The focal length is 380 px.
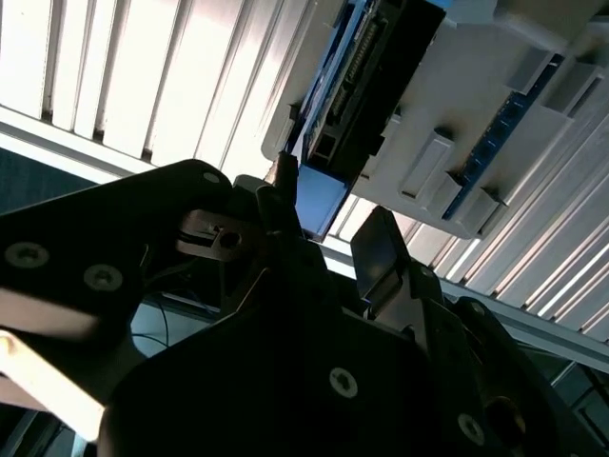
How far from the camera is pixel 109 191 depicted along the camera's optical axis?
8.7cm

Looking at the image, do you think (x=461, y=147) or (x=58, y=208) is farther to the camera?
(x=461, y=147)

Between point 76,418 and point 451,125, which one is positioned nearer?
point 76,418

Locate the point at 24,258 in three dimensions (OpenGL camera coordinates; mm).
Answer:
(-48, -5, -64)

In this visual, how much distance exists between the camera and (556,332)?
40.8cm

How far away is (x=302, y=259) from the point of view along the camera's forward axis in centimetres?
8.8

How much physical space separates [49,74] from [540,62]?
350mm

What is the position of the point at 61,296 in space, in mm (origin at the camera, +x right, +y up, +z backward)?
(-40, -12, -61)

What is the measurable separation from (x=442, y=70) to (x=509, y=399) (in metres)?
0.241

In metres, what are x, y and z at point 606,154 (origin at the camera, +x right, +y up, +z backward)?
(0.251, 0.059, -0.308)

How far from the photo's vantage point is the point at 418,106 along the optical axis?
0.918ft

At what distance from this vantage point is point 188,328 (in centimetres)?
134.4

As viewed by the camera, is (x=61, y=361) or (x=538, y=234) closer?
(x=61, y=361)

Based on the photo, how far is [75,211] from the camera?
7.8 cm

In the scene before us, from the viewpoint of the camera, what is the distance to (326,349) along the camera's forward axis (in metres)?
0.069

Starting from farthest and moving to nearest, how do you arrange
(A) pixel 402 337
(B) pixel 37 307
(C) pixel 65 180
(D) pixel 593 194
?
(C) pixel 65 180 → (D) pixel 593 194 → (A) pixel 402 337 → (B) pixel 37 307

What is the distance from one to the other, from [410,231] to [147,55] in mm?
258

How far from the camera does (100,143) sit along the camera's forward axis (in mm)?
305

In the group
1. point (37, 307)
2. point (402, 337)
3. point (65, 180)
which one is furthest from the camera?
point (65, 180)

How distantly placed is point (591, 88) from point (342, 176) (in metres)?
0.225

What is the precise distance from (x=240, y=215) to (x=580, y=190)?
1.113 ft

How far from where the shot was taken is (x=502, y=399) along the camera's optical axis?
0.090 meters

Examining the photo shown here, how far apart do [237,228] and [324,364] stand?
0.049m
